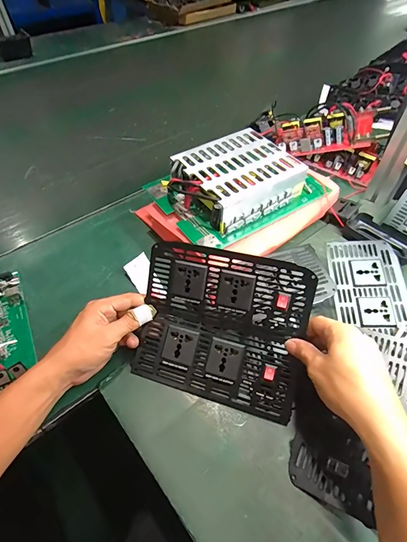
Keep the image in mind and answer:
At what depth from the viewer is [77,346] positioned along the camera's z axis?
13.37 inches

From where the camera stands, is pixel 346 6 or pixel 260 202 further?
pixel 346 6

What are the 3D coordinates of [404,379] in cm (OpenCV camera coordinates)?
(21.8, 11.9, 34.4)

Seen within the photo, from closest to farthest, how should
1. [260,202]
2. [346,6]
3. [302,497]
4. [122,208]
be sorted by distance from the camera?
[302,497], [260,202], [122,208], [346,6]

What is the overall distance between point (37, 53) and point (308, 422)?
132.8 cm

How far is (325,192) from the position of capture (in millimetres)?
517

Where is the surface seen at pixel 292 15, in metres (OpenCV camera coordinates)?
(0.432, -1.234, 1.528)

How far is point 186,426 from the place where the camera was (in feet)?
1.153

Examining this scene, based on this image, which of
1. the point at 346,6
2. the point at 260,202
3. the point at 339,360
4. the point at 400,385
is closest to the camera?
the point at 339,360

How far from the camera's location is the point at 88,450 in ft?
2.348

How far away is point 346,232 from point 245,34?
1.375 metres

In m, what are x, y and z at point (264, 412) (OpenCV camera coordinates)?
(0.069, 0.160, 0.357)

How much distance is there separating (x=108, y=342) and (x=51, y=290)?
17.1 centimetres

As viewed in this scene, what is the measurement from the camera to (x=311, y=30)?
1600mm

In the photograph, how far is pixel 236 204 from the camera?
0.435m

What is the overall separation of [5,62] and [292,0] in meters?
1.345

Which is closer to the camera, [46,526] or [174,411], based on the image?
[174,411]

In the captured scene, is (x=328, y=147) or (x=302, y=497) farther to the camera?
(x=328, y=147)

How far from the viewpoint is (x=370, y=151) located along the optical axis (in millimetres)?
653

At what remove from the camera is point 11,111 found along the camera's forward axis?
119.1 cm

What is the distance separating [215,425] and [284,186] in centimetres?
34.2

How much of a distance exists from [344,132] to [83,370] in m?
0.598

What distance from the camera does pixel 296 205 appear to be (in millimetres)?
503
